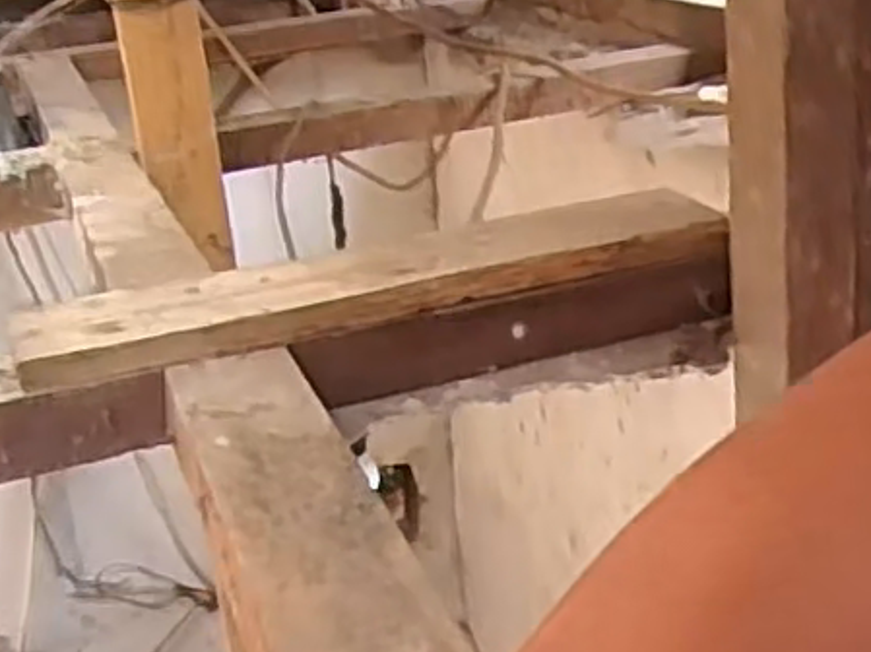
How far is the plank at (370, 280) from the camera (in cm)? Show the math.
Edge pixels: (15, 357), (720, 213)
Actual size: about 38.1 cm
Size in pixels = sqrt((720 - 15)^2 + (357 - 213)^2) = 720 px
Focal length: about 1180 px
Distance from the camera = focal length * actual size / size in pixels = 1180 * 38.1 / 720 = 62.4 cm
